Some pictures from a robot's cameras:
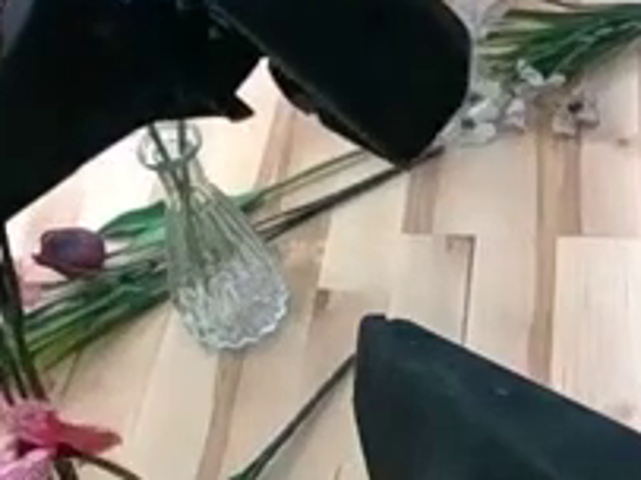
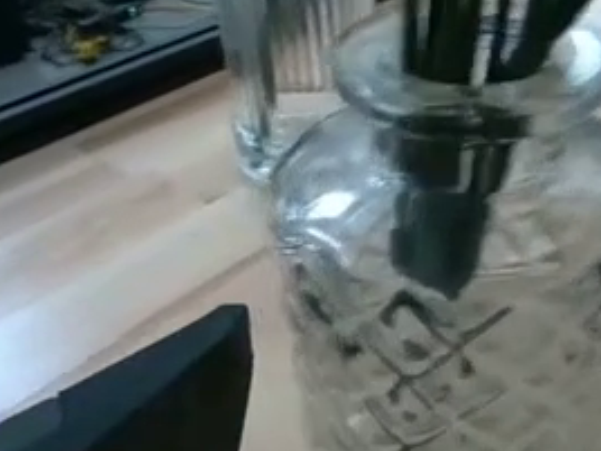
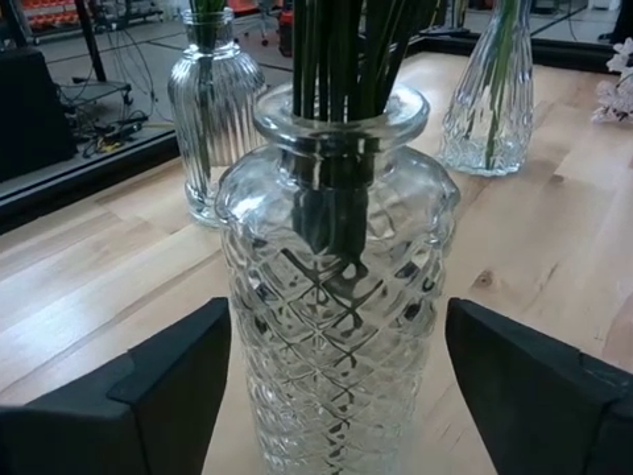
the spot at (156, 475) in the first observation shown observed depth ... 0.57 metres
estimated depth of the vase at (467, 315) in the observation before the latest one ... 0.09 metres
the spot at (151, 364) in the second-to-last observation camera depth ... 0.09 metres
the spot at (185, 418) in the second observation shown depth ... 0.09 metres
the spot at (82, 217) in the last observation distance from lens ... 0.30 metres
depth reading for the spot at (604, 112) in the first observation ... 0.69 metres
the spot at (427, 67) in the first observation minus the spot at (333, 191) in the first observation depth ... -0.50 metres
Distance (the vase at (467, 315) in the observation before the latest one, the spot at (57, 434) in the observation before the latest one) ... 0.05 metres
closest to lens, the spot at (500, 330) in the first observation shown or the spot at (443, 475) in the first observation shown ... the spot at (443, 475) in the first observation shown
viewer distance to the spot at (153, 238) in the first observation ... 0.68 metres
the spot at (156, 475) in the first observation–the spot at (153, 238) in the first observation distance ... 0.17 metres
